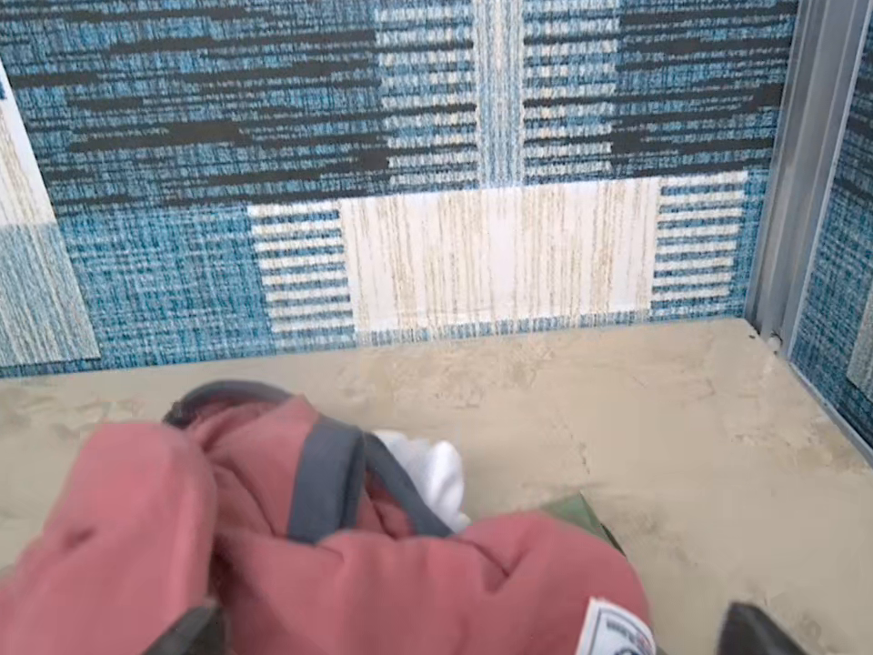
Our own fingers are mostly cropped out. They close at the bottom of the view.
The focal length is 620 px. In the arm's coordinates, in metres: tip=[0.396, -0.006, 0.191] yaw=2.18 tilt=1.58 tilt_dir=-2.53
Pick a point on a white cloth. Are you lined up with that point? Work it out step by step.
White cloth: pixel (428, 460)
Going straight down, the gripper lands: below the image
Offset right in the image ≈ -0.019 m
Offset up in the image ≈ 0.147 m
Image right, in the arm's axes = (cos(yaw), sin(yaw)) = (cos(2.18), sin(2.18)) = (-0.572, 0.820)
Image up, in the arm's axes = (-sin(yaw), cos(yaw)) = (-0.820, -0.572)
Move = offset right × image right + offset up × image up = -0.019 × (-0.572, 0.820) + 0.147 × (-0.820, -0.572) = (-0.110, -0.100) m
Goal = tip + move = (0.396, -0.006) + (-0.110, -0.100) = (0.286, -0.106) m
Distance to move = √((-0.110)² + (-0.100)²) = 0.149 m
Lined up (within 0.02 m)? 0.149 ≥ 0.02, so no
